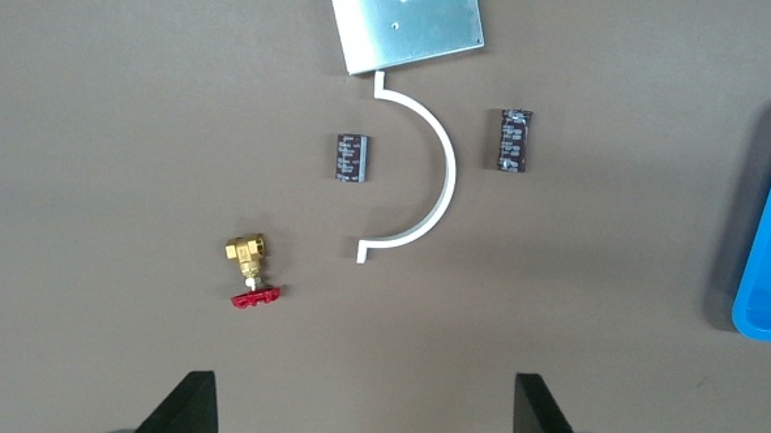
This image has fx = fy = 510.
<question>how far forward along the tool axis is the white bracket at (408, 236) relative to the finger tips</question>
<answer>36.6 centimetres</answer>
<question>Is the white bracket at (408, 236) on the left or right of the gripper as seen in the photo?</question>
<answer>Right</answer>
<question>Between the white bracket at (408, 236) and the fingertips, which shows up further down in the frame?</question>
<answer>The fingertips</answer>
